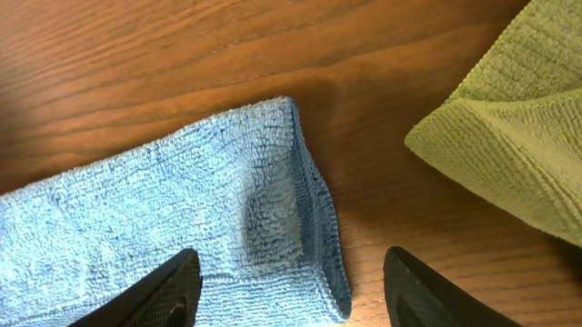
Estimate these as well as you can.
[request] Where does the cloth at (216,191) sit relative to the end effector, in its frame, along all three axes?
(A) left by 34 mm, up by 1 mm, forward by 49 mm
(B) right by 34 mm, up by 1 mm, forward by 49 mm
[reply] (A) left by 34 mm, up by 1 mm, forward by 49 mm
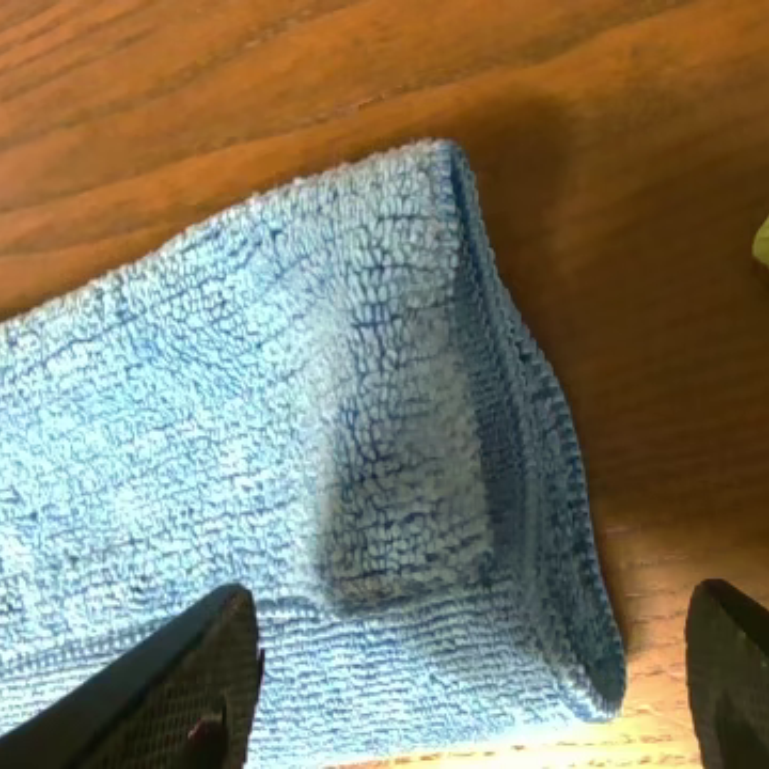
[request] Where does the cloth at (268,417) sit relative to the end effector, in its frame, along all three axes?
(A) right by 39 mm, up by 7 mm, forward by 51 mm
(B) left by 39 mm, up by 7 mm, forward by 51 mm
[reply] (B) left by 39 mm, up by 7 mm, forward by 51 mm
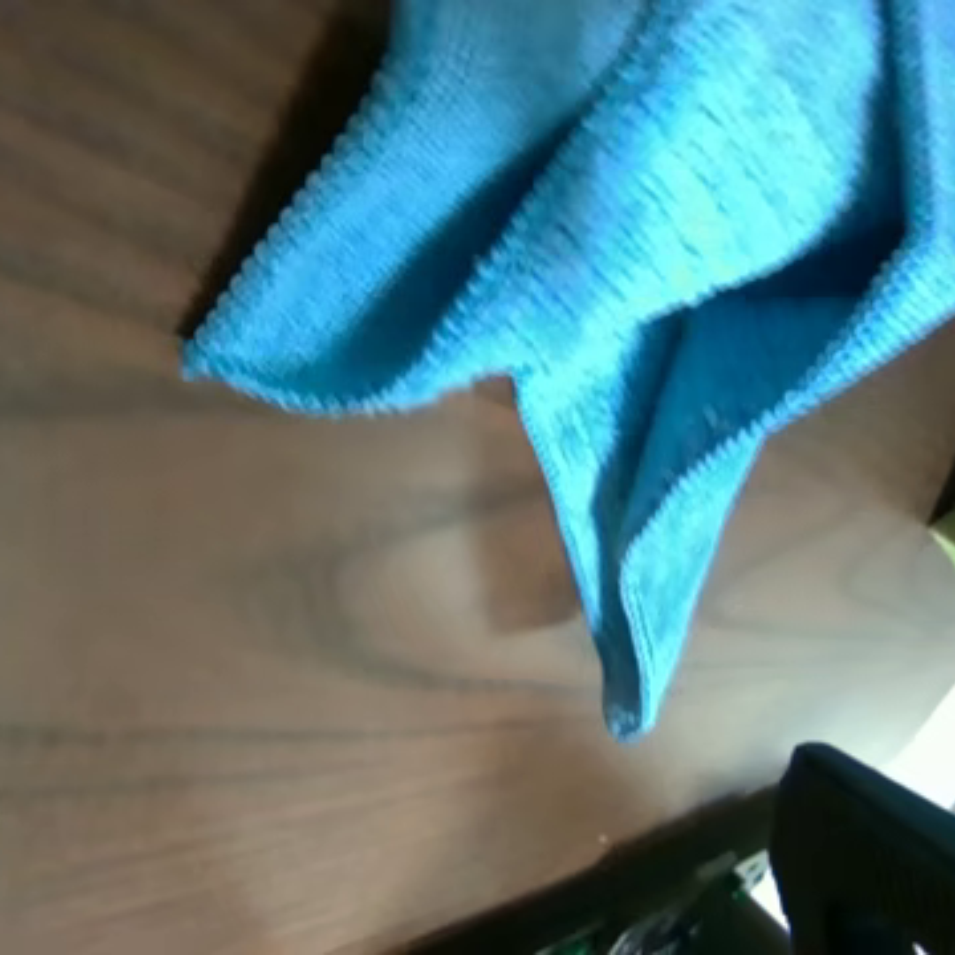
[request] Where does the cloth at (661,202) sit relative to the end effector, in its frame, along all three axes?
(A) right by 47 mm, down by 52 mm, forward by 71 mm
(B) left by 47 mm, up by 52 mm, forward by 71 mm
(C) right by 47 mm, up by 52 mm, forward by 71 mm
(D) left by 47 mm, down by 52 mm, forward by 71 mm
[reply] (C) right by 47 mm, up by 52 mm, forward by 71 mm
